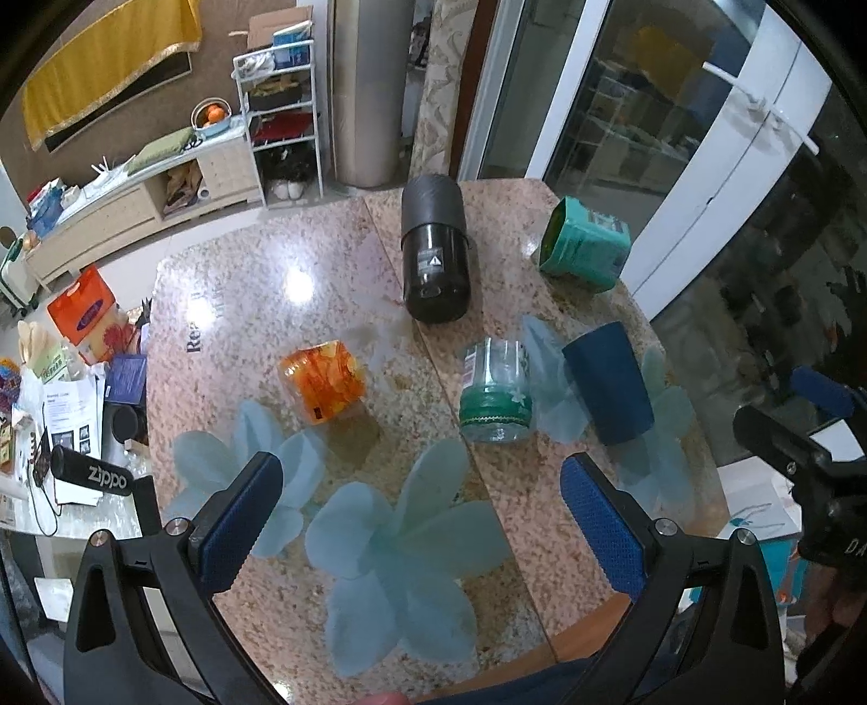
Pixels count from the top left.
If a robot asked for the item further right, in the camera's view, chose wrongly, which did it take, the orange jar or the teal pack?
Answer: the orange jar
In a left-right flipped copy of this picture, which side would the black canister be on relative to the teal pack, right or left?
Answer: right
